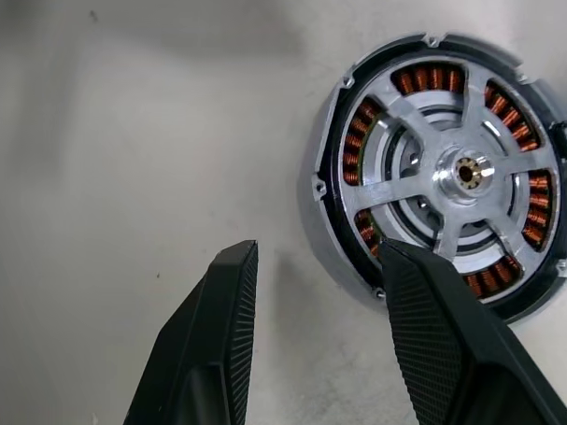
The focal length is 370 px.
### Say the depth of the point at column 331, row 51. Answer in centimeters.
14.1 cm

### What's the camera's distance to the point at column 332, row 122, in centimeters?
11.2 cm

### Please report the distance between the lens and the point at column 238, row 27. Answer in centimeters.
13.5 cm

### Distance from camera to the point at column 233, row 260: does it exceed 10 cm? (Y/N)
N

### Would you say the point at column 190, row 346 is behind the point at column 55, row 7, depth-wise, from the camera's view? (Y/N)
N

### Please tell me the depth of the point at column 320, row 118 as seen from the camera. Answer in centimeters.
13.8 cm

